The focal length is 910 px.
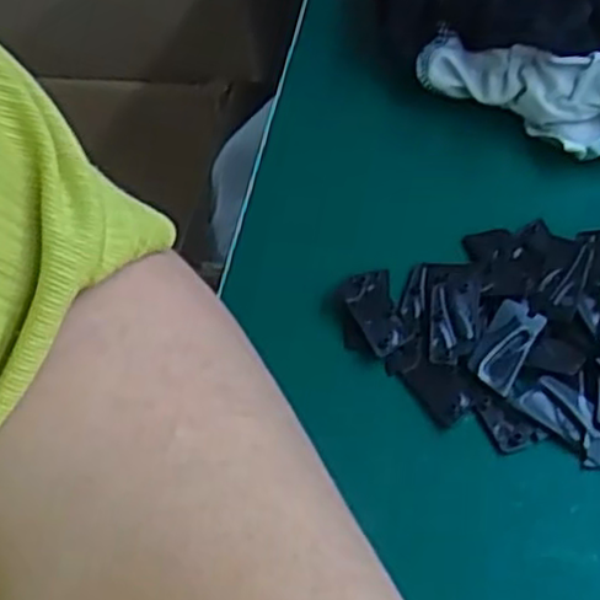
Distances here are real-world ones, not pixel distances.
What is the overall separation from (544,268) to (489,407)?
58mm

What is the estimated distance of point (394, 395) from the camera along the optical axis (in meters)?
0.306

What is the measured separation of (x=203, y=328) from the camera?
252mm

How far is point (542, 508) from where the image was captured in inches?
10.73

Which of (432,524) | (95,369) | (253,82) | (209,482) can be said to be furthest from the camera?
(253,82)

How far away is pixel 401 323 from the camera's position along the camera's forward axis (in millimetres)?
320

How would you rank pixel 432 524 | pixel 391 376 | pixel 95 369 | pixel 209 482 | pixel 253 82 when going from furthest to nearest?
pixel 253 82, pixel 391 376, pixel 432 524, pixel 95 369, pixel 209 482

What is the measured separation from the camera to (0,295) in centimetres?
22.3

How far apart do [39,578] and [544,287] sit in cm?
18.7

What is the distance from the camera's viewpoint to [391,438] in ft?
0.970

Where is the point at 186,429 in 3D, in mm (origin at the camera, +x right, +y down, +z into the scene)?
(-27, 31, 222)

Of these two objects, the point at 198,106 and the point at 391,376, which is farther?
the point at 198,106

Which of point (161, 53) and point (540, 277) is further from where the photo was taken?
point (161, 53)

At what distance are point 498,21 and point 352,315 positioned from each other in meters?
0.145

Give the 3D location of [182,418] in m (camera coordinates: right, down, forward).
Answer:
(-0.028, 0.029, 0.224)

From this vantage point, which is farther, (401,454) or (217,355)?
(401,454)

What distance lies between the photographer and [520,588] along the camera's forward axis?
0.846 ft

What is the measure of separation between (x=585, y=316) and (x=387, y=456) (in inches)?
3.30

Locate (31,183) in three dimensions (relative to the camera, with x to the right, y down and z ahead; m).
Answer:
(-0.067, -0.029, 0.230)

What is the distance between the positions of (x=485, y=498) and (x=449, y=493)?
0.43 inches

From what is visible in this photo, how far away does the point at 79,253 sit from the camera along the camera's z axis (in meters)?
0.229

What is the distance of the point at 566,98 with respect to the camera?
35.9 cm

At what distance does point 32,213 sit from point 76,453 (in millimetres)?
60
